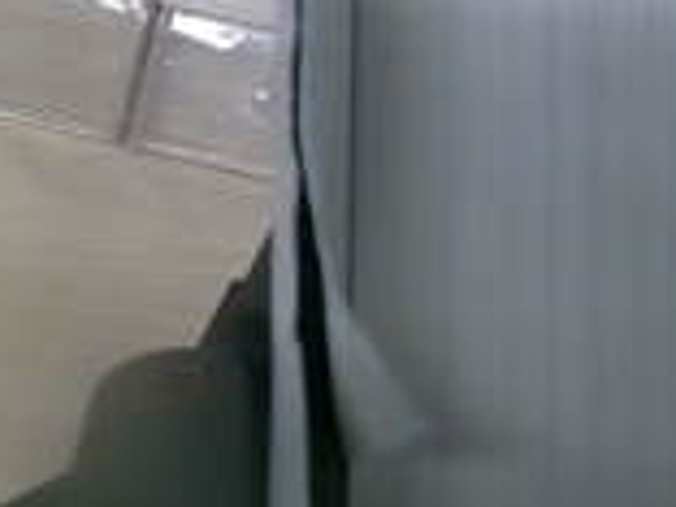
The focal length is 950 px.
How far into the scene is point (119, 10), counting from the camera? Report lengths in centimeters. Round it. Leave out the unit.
30
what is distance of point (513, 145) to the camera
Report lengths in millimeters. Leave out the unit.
70
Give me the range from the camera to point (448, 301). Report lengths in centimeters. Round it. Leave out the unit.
7
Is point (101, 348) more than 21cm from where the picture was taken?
Yes
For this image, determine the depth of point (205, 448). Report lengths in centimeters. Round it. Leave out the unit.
7
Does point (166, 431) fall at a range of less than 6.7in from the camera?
Yes
